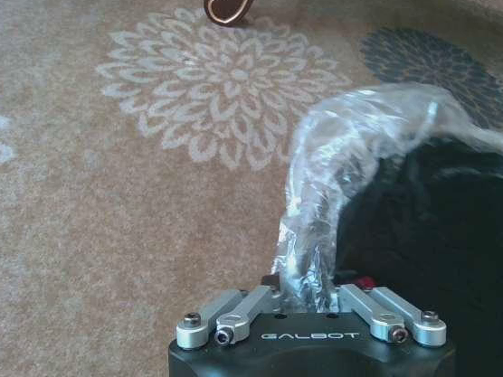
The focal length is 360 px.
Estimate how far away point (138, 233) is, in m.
0.428
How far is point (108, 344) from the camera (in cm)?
35.5
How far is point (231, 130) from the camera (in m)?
0.564
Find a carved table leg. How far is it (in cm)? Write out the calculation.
Pixel: (231, 0)
Opposite edges: (204, 3), (251, 3)
Size in pixels = 251 − 204 = 47 px
Real size ≈ 9.6 cm
Depth = focal length × real size / size in pixels = 360 × 9.6 / 47 = 73.5 cm
